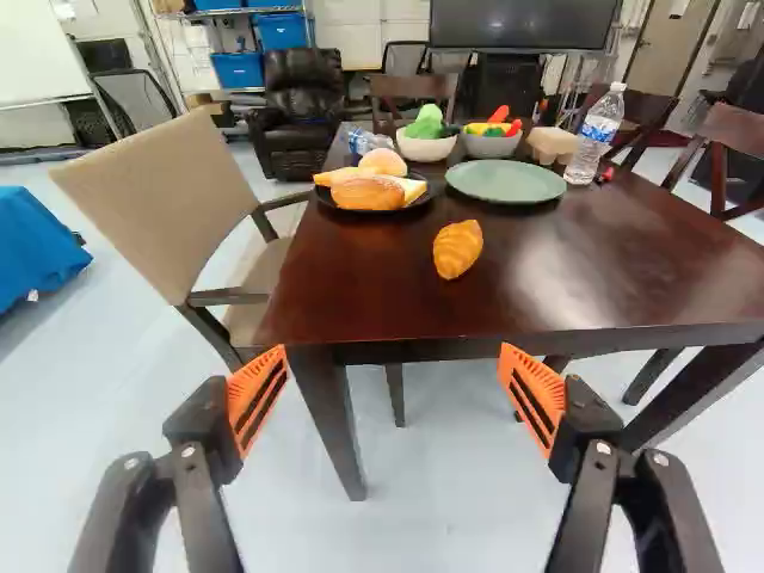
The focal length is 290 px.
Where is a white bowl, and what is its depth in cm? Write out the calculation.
Location: (418, 149)
Edge pixels: (397, 143), (451, 150)
Span in pixels = √((451 − 397)² + (150 − 143)²) = 54 px
Physical span ≈ 14.0 cm
Distance from the camera = focal length × physical span / span in pixels = 290 × 14.0 / 54 = 75.2 cm
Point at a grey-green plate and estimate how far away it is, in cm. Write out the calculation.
Location: (490, 179)
Edge pixels: (448, 182), (564, 182)
Span in pixels = 564 − 448 = 116 px
Physical span ≈ 24.9 cm
Distance from the camera = focal length × physical span / span in pixels = 290 × 24.9 / 116 = 62.2 cm
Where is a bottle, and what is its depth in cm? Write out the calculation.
Location: (603, 119)
Edge pixels: (583, 126), (610, 140)
Span in pixels = √((610 − 583)² + (140 − 126)²) = 30 px
Physical span ≈ 6.2 cm
Distance from the camera = focal length × physical span / span in pixels = 290 × 6.2 / 30 = 59.9 cm
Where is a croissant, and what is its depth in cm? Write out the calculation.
Location: (457, 245)
Edge pixels: (434, 255), (483, 244)
Span in pixels = √((483 − 434)² + (255 − 244)²) = 50 px
Physical span ≈ 7.2 cm
Distance from the camera = focal length × physical span / span in pixels = 290 × 7.2 / 50 = 41.8 cm
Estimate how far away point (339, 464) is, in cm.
57.1
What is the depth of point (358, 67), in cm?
351.4
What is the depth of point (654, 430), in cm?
55.8
